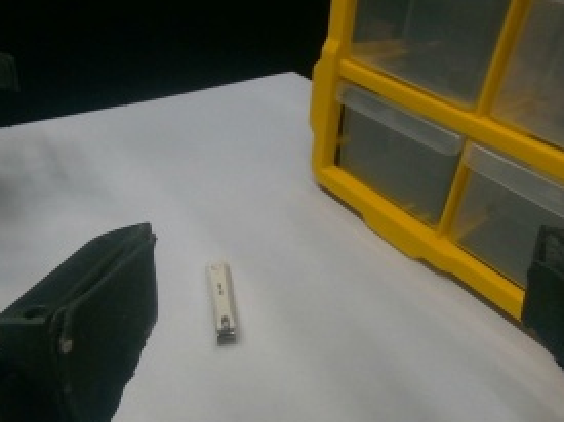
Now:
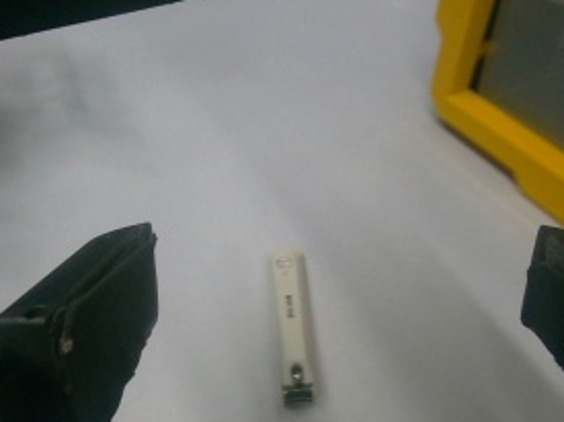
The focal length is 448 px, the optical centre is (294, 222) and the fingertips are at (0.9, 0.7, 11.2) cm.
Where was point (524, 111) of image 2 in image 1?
[366, 177]
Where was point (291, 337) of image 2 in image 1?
[221, 303]
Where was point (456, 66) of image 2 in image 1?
[323, 150]
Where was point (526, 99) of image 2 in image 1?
[365, 170]
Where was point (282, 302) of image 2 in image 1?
[215, 287]
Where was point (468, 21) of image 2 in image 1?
[327, 124]
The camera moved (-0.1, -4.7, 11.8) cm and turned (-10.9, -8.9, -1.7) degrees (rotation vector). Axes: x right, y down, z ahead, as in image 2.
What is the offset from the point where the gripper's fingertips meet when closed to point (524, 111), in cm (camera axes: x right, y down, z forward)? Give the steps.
Same point in image 1: (366, 177)
Lens distortion: small
Without the rotation = (366, 177) rotated by (10.9, 8.9, 1.7) degrees = (447, 88)
Shift in x = 447 - 524 = -77 px
Pixels from centre = 447 - 294 = 153 px
Depth = (focal length × move right - pixels from centre × move ahead) / shift = (448 × (-0.1) - 153 × 11.8) / (-77) = (-44.8 - 1805.4) / (-77) = -1850.2 / (-77) = 24.0 cm
Right of the camera = (x - centre x) × depth / focal length = (524 - 294) × 24.0 / 448 = 12.3 cm
Down from the camera = (y - centre y) × depth / focal length = (111 - 222) × 24.0 / 448 = -5.9 cm
From the fingertips = (right, down, depth) - fingertips = (12.3, -5.9, 24.0) - (0.9, 0.7, 11.2) = (11.4, -6.6, 12.8) cm
Would the fingertips close on that exact spot? no
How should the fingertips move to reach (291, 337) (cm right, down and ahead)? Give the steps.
Same point in image 1: (221, 303)
Lens distortion: small
Without the rotation = (221, 303) rotated by (10.9, 8.9, 1.7) degrees = (291, 215)
Shift in y = 215 - 337 = -122 px
Pixels from centre = 215 - 222 = -7 px
Depth = (focal length × move down - pixels from centre × move ahead) / shift = (448 × (-4.7) - (-7) × 11.8) / (-122) = (-2105.6 - (-82.6)) / (-122) = -2023 / (-122) = 16.6 cm
Right of the camera = (x - centre x) × depth / focal length = (291 - 294) × 16.6 / 448 = -0.1 cm
Down from the camera = (y - centre y) × depth / focal length = (337 - 222) × 16.6 / 448 = 4.3 cm
From the fingertips = (right, down, depth) - fingertips = (-0.1, 4.3, 16.6) - (0.9, 0.7, 11.2) = (-1.0, 3.6, 5.4) cm
Would the fingertips close on that exact spot? no
